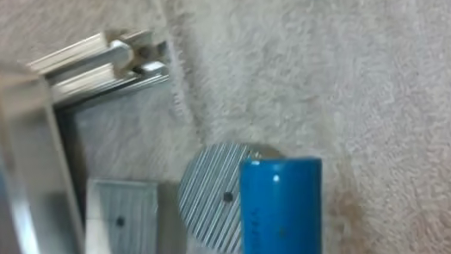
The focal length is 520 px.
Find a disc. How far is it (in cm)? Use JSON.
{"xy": [213, 207], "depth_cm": 23.0}
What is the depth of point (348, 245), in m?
0.236
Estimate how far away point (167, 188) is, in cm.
24.7
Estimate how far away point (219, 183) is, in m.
0.227
